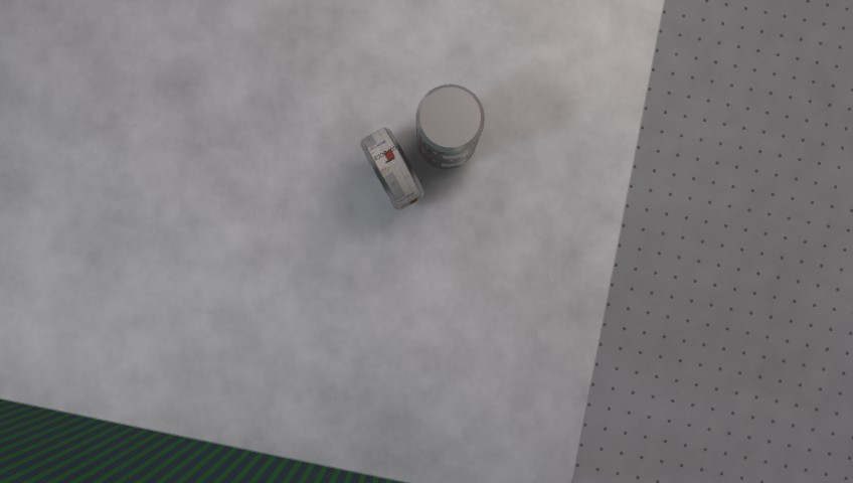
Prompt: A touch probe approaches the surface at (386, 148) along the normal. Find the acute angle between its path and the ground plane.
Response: 69°

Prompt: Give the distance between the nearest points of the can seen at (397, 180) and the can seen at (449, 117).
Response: 0.8 in

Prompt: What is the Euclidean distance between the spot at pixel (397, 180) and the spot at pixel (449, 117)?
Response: 3.4 in

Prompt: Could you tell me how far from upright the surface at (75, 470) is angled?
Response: 0°

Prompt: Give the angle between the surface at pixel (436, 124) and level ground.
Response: 0°

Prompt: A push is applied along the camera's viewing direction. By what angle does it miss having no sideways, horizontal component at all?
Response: 3°

